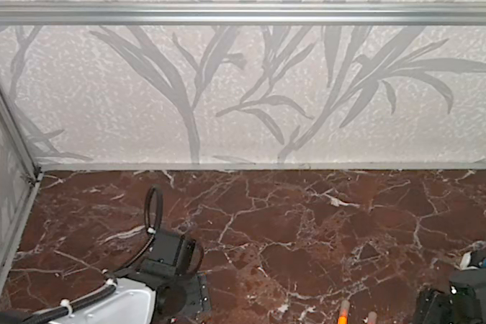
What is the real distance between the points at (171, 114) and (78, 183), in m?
0.274
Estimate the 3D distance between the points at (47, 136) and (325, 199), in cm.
64.7
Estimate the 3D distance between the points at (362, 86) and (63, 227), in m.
0.704
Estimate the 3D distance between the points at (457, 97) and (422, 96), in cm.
7.6
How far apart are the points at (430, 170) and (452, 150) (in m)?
0.079
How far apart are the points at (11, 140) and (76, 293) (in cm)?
39.4
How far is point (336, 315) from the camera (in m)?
0.989
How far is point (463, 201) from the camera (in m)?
1.184
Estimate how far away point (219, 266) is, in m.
1.067
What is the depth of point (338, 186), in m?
1.206
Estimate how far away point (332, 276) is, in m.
1.050
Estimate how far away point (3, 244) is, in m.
1.156
